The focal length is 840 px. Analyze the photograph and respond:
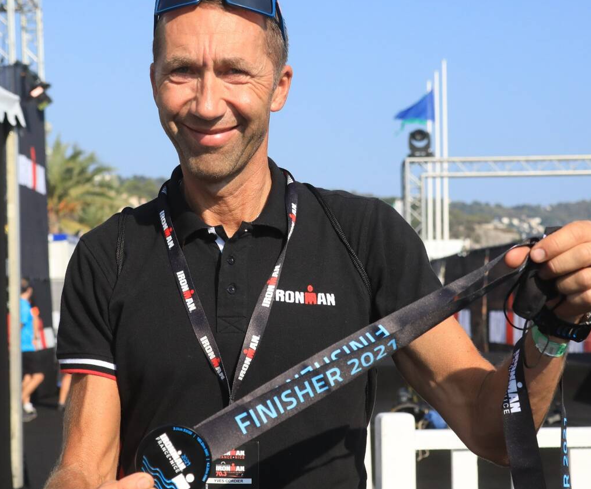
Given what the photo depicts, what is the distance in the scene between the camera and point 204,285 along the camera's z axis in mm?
1810

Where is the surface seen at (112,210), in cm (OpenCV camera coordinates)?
(-993, -186, 4543)

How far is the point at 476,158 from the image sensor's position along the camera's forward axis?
32490 millimetres

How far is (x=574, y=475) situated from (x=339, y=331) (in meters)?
1.67

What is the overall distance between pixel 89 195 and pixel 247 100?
41.7 meters

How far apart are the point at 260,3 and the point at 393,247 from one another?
0.60m

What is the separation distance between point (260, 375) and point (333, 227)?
391mm

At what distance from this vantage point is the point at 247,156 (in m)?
1.83

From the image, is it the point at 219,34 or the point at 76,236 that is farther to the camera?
the point at 76,236

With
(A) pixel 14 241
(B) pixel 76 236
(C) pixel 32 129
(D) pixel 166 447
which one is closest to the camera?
(D) pixel 166 447

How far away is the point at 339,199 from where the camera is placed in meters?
1.96

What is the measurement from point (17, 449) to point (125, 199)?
2041 inches

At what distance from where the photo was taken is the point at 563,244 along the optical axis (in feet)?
5.12

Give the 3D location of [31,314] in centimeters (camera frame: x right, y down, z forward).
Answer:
(-371, 98, 1168)

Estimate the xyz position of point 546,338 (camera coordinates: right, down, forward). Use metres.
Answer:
(0.48, 0.18, 1.65)

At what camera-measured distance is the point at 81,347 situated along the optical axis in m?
1.76

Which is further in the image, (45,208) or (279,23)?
(45,208)

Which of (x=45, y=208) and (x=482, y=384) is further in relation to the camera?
(x=45, y=208)

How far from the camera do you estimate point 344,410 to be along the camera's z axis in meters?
1.81

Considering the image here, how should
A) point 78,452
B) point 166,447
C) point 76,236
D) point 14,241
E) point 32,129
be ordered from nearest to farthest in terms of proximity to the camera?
1. point 166,447
2. point 78,452
3. point 14,241
4. point 32,129
5. point 76,236

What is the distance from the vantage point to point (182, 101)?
1.78 m

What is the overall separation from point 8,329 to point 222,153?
18.7 feet

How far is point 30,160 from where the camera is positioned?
1550 cm
